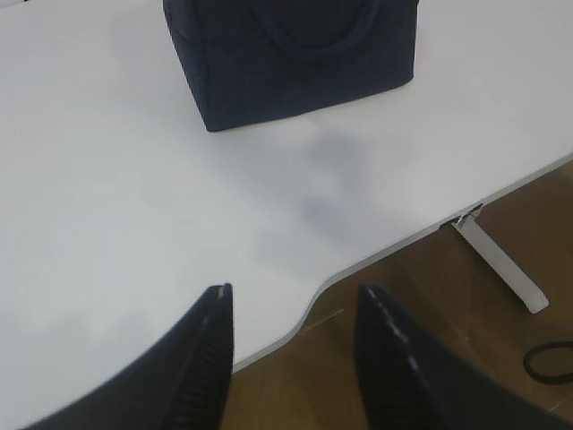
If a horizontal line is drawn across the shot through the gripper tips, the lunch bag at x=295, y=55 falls above it.
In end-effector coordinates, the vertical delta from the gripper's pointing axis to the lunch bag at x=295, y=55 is 0.058 m up.
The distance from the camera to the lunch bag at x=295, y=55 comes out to 0.414 m.
